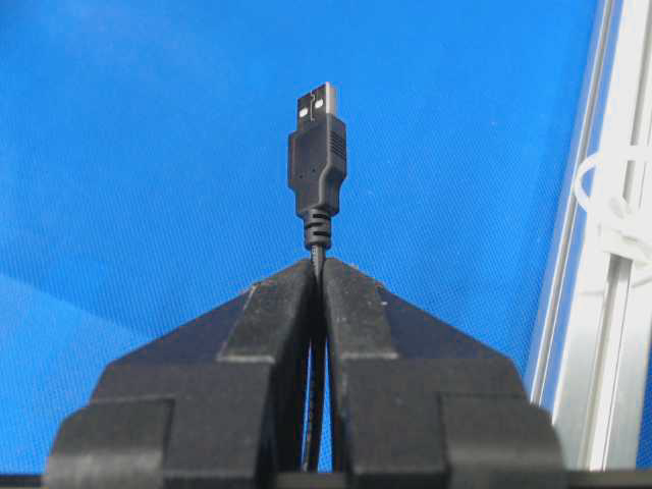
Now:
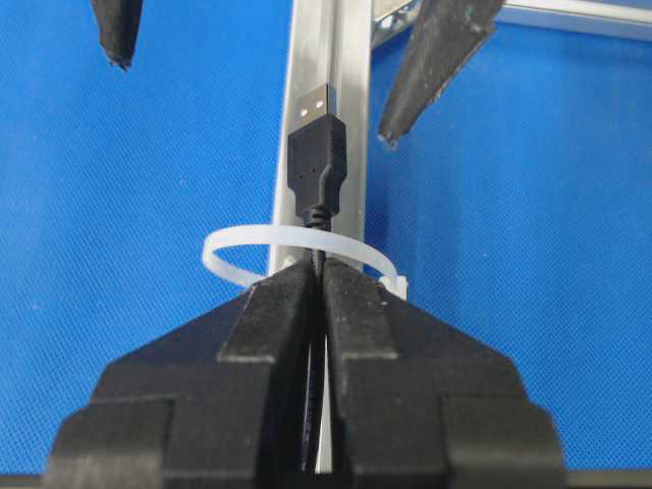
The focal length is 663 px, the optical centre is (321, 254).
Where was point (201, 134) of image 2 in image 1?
[514, 77]
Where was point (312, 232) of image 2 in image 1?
moved
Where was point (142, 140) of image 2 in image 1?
[464, 69]
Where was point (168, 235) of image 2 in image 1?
[480, 152]
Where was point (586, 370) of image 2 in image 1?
out of view
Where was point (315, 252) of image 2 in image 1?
moved
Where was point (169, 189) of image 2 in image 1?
[484, 115]
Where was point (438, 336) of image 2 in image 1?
on the gripper
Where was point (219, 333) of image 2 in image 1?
on the gripper
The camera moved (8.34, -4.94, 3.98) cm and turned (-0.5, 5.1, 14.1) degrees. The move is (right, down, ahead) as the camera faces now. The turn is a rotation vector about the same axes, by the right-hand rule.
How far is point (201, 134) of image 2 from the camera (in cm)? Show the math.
In image 1: (514, 77)
Lens distortion: small
With the camera's turn undone = (514, 77) rotated by (0.5, -5.1, -14.1) degrees = (404, 40)
Parallax in x = 404 − 201 = 203 px
Pixels from centre = 404 − 321 = 83 px
Depth = (focal length × move right − pixels from centre × move ahead) ÷ parallax = (663 × 8.34 − 83 × 3.98) ÷ 203 = (5529.42 − 330.34) ÷ 203 = 5199.08 ÷ 203 = 25.6 cm
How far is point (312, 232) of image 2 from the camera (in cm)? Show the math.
In image 1: it moved, so can't triangulate
Depth by eye ≈ 14.7 cm
